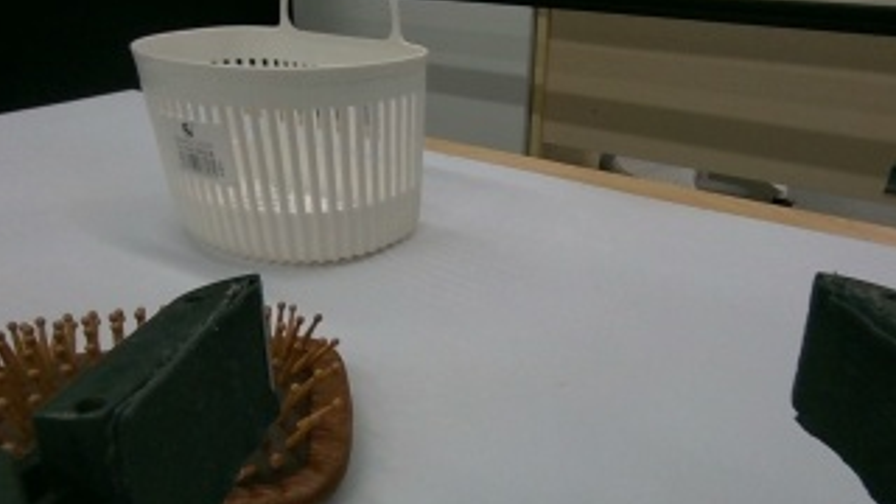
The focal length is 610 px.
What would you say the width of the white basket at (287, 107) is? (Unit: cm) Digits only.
14.6

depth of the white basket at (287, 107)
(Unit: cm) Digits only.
27.2

